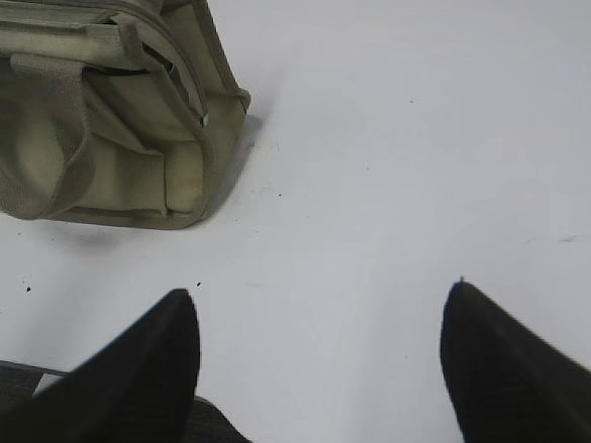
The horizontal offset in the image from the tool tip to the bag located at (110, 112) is 15.1 cm left.
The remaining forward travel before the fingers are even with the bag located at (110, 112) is 27.6 cm.
